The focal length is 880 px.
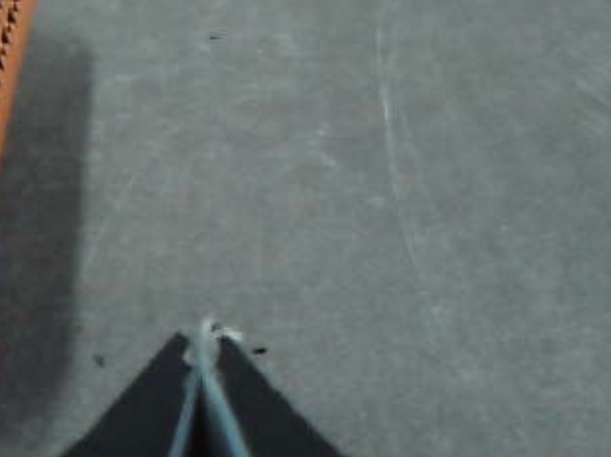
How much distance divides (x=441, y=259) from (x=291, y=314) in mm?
66

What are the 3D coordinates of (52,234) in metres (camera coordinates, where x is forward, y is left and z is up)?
(0.335, 0.098, -0.003)

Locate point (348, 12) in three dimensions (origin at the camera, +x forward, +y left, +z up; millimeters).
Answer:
(519, -25, 127)

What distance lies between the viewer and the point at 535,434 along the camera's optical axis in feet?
0.922

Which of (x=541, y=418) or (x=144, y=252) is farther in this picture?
(x=144, y=252)

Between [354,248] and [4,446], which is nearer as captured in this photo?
[4,446]

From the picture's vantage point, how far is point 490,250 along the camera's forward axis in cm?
35.1

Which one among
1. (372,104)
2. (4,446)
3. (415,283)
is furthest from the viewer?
(372,104)

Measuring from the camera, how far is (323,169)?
15.24 inches

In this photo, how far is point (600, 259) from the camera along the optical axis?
35.1 cm

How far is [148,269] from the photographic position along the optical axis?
32.5cm

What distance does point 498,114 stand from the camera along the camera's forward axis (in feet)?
1.429

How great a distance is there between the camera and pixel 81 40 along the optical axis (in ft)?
1.533

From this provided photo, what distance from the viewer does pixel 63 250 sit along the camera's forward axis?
1.077 ft

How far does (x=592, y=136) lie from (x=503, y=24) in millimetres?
122

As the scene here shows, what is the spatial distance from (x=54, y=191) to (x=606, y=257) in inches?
8.59

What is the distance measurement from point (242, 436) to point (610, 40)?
46.7 centimetres

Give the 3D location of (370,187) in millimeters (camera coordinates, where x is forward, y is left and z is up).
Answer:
(379, -27, 18)

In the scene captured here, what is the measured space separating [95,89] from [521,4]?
0.883ft

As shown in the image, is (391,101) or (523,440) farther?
(391,101)

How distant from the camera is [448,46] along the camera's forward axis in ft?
1.617

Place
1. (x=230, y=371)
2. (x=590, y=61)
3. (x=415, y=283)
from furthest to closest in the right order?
(x=590, y=61)
(x=415, y=283)
(x=230, y=371)

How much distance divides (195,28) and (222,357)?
1.311 ft
